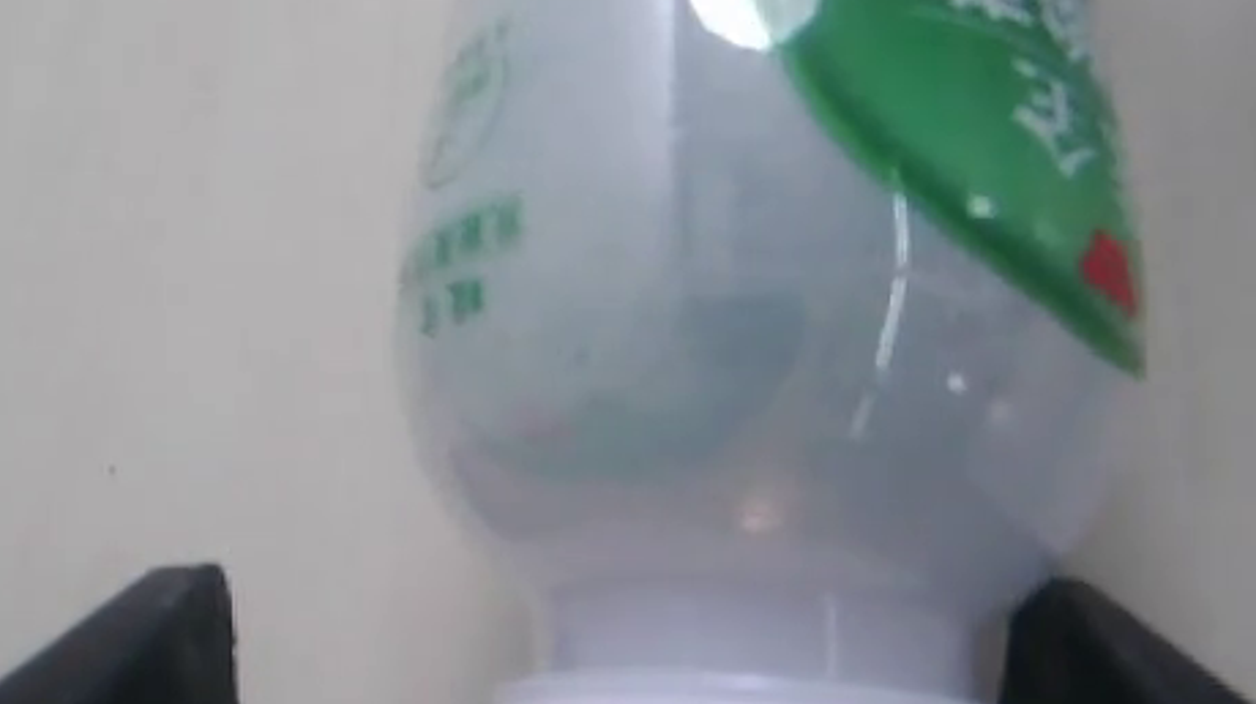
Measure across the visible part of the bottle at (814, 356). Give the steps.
Actual span: about 5.6 cm
Endpoints: (402, 356), (1139, 356)
Span in the image = 1139 - 402 = 737 px
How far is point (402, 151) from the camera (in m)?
0.189
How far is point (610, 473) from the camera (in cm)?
9.4
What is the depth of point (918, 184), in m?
0.091
